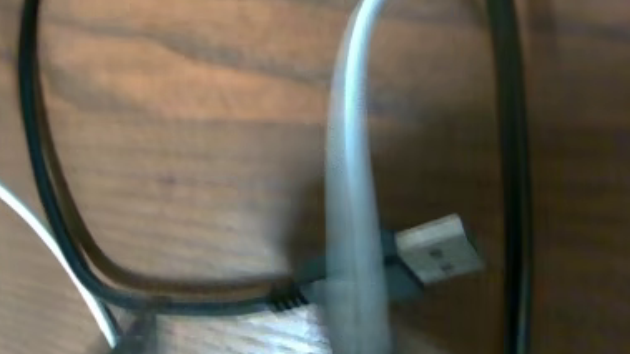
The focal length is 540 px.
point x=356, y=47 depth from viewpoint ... 11.8 cm.
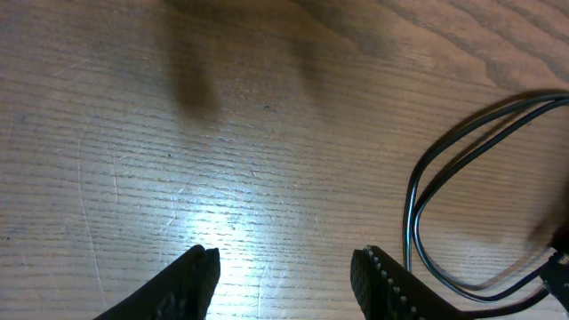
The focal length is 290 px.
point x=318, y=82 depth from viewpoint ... 14.2 cm.
